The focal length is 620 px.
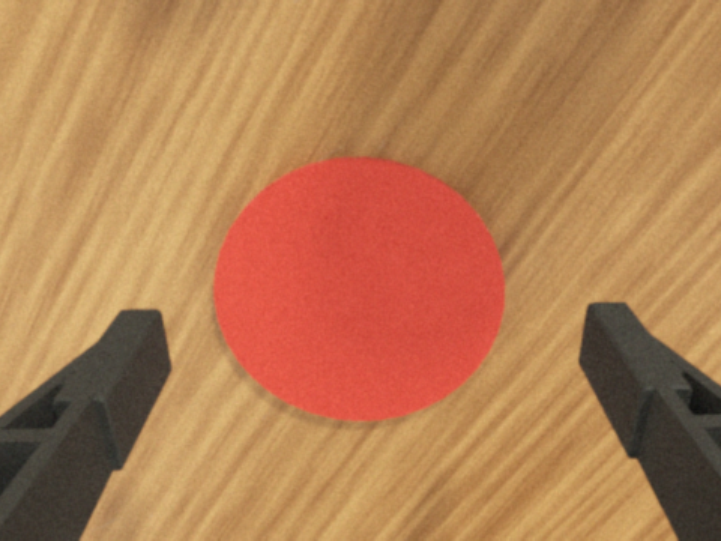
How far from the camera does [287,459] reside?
240 millimetres

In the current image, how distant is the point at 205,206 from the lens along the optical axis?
0.655 ft

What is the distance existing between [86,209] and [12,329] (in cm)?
5.5

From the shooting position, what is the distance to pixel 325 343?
0.701ft

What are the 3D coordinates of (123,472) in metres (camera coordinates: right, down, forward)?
(-0.091, 0.078, 0.245)

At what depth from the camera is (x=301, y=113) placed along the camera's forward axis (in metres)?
0.186

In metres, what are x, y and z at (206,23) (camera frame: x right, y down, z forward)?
(-0.043, -0.070, 0.177)

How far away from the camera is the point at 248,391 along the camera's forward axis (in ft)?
0.747

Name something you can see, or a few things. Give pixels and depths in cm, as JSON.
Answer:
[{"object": "coaster", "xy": [359, 289], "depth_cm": 20.5}]

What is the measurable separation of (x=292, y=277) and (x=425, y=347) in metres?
0.052

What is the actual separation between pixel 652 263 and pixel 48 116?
7.73 inches

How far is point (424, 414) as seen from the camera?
229mm

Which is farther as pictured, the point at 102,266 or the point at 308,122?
the point at 102,266

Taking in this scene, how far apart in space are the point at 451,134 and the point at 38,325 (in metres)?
0.155

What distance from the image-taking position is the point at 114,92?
0.186m

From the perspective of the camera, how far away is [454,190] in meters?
0.194
